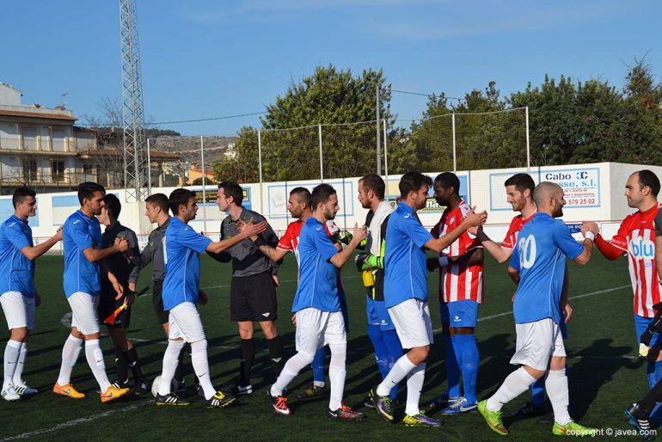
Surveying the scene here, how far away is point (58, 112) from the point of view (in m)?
73.4

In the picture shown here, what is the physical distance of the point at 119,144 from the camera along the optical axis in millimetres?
73562

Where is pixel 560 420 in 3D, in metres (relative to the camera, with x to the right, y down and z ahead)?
(1.75, 1.52, 5.64)

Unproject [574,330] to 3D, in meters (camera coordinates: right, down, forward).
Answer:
(3.45, 1.55, 10.49)

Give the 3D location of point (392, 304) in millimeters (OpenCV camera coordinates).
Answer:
(494, 674, 5961)

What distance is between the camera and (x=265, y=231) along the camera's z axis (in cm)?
767

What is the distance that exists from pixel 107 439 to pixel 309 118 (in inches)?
1908

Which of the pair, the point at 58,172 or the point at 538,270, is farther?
the point at 58,172

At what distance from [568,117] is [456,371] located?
140 ft

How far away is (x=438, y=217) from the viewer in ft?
104

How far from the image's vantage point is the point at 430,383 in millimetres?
7656

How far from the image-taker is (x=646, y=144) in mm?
46156

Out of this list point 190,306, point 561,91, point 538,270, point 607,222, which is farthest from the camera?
point 561,91

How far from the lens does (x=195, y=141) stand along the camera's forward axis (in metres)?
37.7

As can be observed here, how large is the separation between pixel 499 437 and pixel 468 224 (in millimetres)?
1666

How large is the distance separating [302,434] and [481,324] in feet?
19.2

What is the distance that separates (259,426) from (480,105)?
6728cm

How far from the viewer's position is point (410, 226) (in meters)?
5.86

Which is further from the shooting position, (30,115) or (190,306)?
(30,115)

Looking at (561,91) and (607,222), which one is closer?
(607,222)

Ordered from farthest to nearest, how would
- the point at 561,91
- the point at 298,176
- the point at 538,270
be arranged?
the point at 561,91, the point at 298,176, the point at 538,270

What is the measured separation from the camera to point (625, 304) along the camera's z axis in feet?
42.7

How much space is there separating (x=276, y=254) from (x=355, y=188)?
86.2 feet
